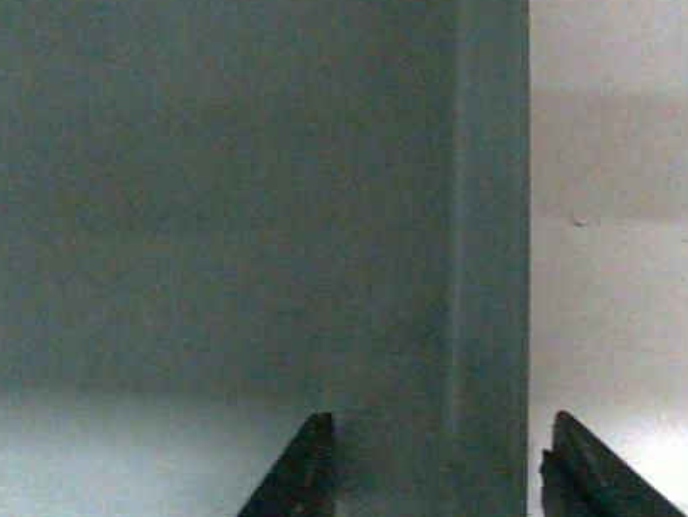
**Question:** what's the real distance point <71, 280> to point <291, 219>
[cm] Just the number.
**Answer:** 3.8

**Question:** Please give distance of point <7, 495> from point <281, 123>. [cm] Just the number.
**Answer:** 7.4

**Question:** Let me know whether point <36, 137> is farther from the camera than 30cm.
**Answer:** No.

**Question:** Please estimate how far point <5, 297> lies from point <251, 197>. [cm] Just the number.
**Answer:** 4.3

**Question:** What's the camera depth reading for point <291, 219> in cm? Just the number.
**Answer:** 11.1

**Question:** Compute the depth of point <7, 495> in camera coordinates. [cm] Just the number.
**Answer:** 10.7

